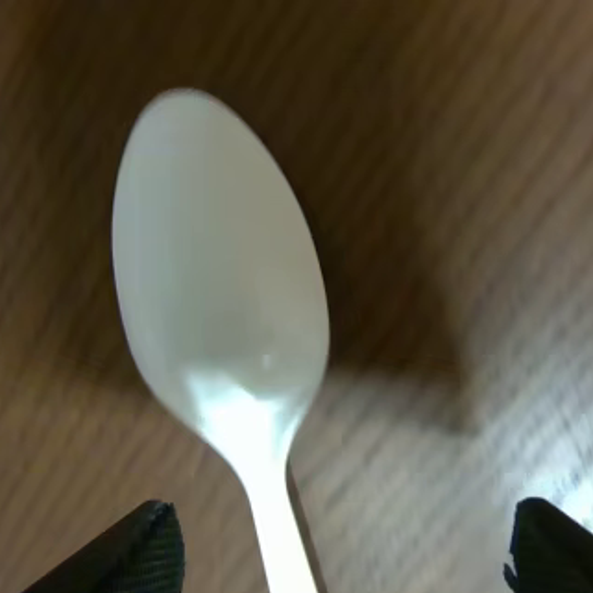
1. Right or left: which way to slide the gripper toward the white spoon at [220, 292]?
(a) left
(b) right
a
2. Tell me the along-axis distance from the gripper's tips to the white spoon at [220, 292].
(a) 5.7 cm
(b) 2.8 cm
b
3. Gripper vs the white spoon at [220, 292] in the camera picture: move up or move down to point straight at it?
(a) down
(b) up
b
